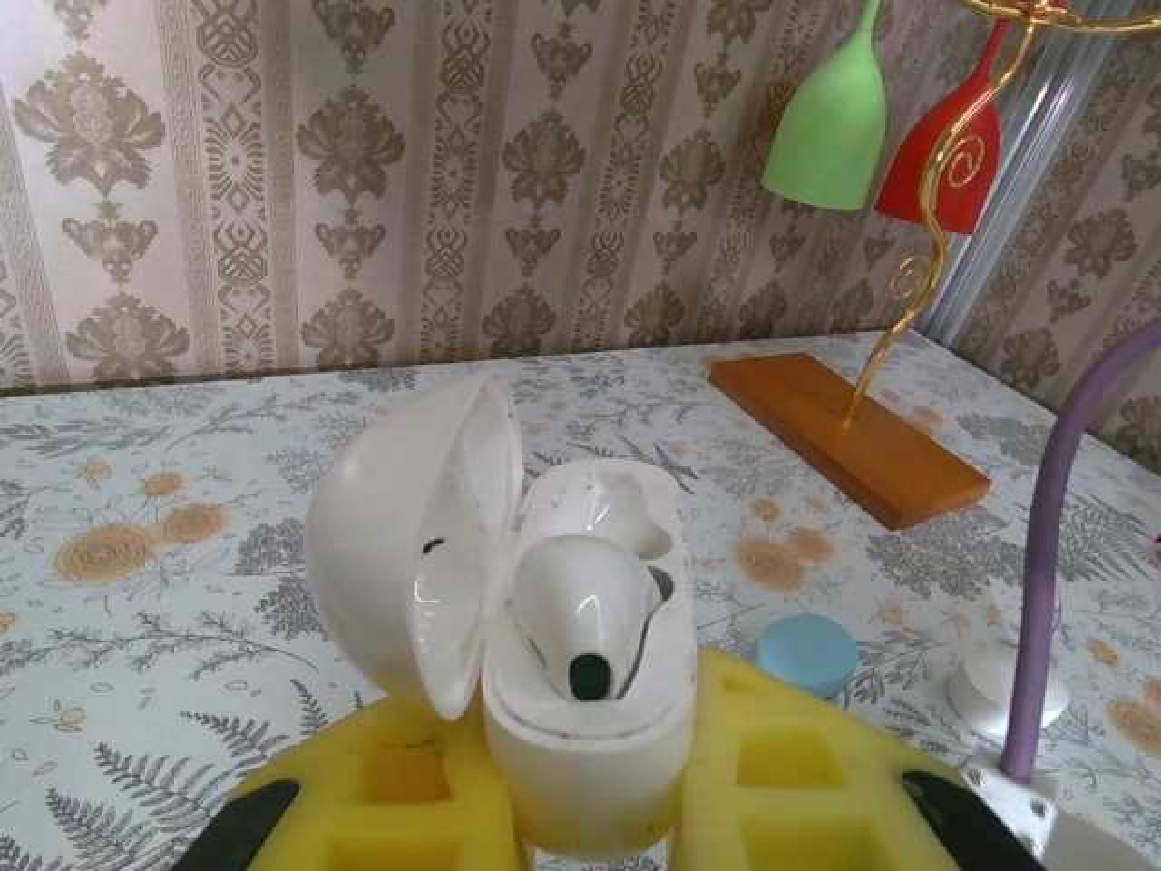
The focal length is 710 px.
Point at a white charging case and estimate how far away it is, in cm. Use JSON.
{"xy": [590, 726], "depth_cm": 5.8}
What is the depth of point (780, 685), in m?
0.077
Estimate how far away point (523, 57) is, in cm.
48.2
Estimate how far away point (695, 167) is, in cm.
60.1
